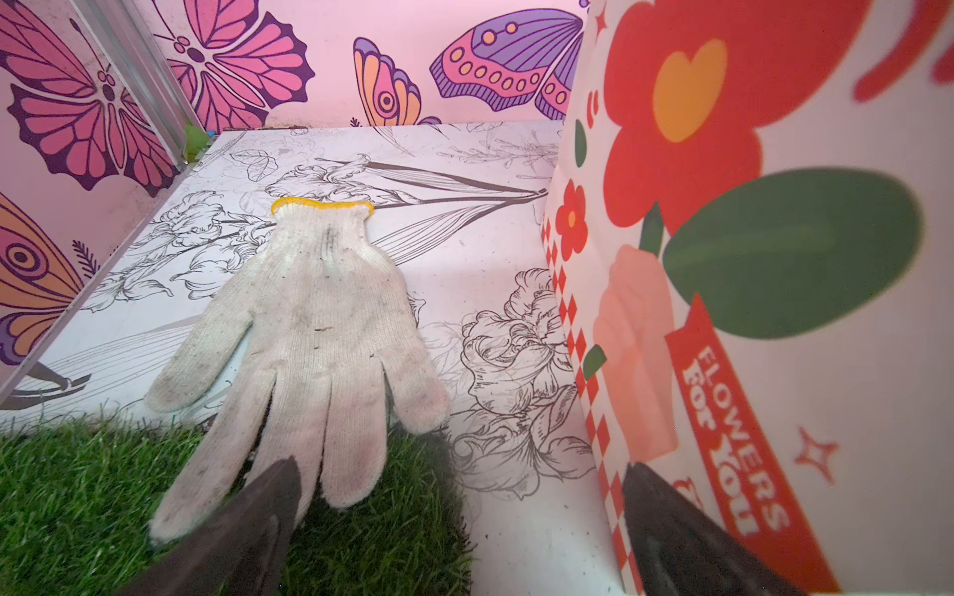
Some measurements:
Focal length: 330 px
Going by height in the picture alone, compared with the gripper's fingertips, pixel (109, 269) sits higher.
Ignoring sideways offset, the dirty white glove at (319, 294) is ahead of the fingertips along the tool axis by 13 centimeters.
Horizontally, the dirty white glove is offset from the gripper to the left.
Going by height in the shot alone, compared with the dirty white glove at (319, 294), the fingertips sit lower.
